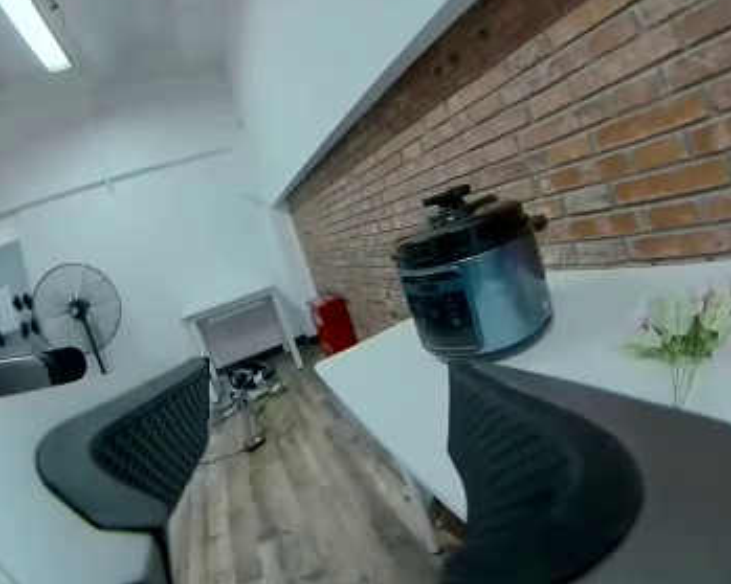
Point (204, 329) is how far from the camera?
It's roughly 2741 millimeters from the lens.
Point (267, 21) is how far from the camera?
It's roughly 1304 millimeters from the lens.
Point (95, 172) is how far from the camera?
It's roughly 2241 millimeters from the lens.
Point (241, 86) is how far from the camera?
It's roughly 2291 millimeters from the lens.
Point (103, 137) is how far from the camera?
It's roughly 2222 millimeters from the lens.
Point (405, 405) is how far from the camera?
It's roughly 495 millimeters from the lens.
